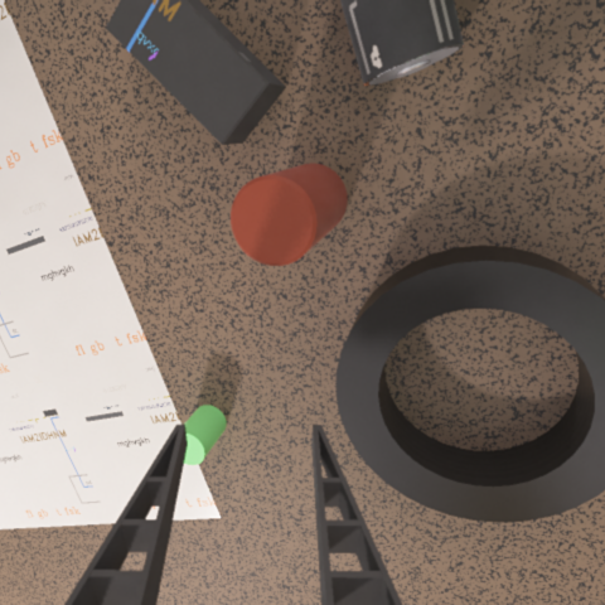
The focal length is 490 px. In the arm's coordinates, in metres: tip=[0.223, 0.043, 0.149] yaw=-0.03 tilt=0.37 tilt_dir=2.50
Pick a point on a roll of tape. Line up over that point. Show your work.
Roll of tape: at (533, 465)
Where the gripper would land: (306, 344)
Offset right in the image ≈ 0.098 m
Offset up in the image ≈ -0.032 m
Image right, in the arm's axes = (cos(yaw), sin(yaw)) = (cos(-0.03), sin(-0.03)) = (1.000, -0.030)
Image up, in the arm's axes = (-sin(yaw), cos(yaw)) = (0.030, 1.000)
Move = offset right · image right + offset up · image up = 0.098 · (1.000, -0.030) + (-0.032) · (0.030, 1.000) = (0.097, -0.035) m
New position = tip + move = (0.223, 0.043) + (0.097, -0.035) = (0.320, 0.008) m
Length of the move = √(0.097² + (-0.035)²) = 0.103 m
Lined up already (within 0.02 m)? 0.103 ≥ 0.02, so no
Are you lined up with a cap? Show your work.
Cap: at (203, 432)
Where the gripper would land: (306, 344)
Offset right in the image ≈ -0.046 m
Offset up in the image ≈ -0.044 m
Image right, in the arm's axes = (cos(yaw), sin(yaw)) = (cos(-0.03), sin(-0.03)) = (1.000, -0.030)
Image up, in the arm's axes = (-sin(yaw), cos(yaw)) = (0.030, 1.000)
Move = offset right · image right + offset up · image up = -0.046 · (1.000, -0.030) + (-0.044) · (0.030, 1.000) = (-0.047, -0.043) m
New position = tip + move = (0.223, 0.043) + (-0.047, -0.043) = (0.176, 0.000) m
Length of the move = √((-0.047)² + (-0.043)²) = 0.064 m
Lined up (within 0.02 m)? 0.064 ≥ 0.02, so no
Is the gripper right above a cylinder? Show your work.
Cylinder: at (288, 212)
Where the gripper would land: (306, 344)
Offset right in the image ≈ 0.007 m, after correcting for the viewing angle (in raw pixels, the point is left of the landing spot)
Offset up in the image ≈ 0.070 m
Image right, in the arm's axes = (cos(yaw), sin(yaw)) = (cos(-0.03), sin(-0.03)) = (1.000, -0.030)
Image up, in the arm's axes = (-sin(yaw), cos(yaw)) = (0.030, 1.000)
Move = offset right · image right + offset up · image up = 0.007 · (1.000, -0.030) + 0.070 · (0.030, 1.000) = (0.009, 0.070) m
New position = tip + move = (0.223, 0.043) + (0.009, 0.070) = (0.232, 0.113) m
Length of the move = √(0.009² + 0.070²) = 0.071 m
Lined up (within 0.02 m)? 0.071 ≥ 0.02, so no
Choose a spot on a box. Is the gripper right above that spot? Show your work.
Box: at (198, 63)
Where the gripper would land: (306, 344)
Offset right in the image ≈ -0.037 m
Offset up in the image ≈ 0.116 m
Image right, in the arm's axes = (cos(yaw), sin(yaw)) = (cos(-0.03), sin(-0.03)) = (1.000, -0.030)
Image up, in the arm's axes = (-sin(yaw), cos(yaw)) = (0.030, 1.000)
Move = offset right · image right + offset up · image up = -0.037 · (1.000, -0.030) + 0.116 · (0.030, 1.000) = (-0.034, 0.117) m
New position = tip + move = (0.223, 0.043) + (-0.034, 0.117) = (0.189, 0.160) m
Length of the move = √((-0.034)² + 0.117²) = 0.122 m
Lined up (within 0.02 m)? 0.122 ≥ 0.02, so no
